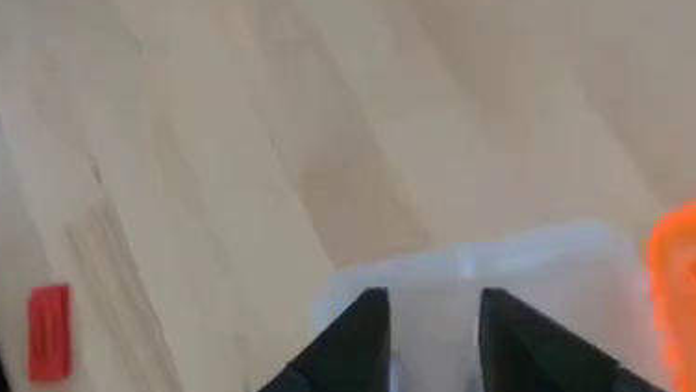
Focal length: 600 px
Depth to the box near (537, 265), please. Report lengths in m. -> 0.259m
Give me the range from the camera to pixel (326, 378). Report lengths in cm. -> 7.3cm
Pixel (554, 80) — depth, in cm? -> 27.6cm
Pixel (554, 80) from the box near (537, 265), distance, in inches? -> 3.4in
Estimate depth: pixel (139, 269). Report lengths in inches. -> 12.5in
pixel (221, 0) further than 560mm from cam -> nope
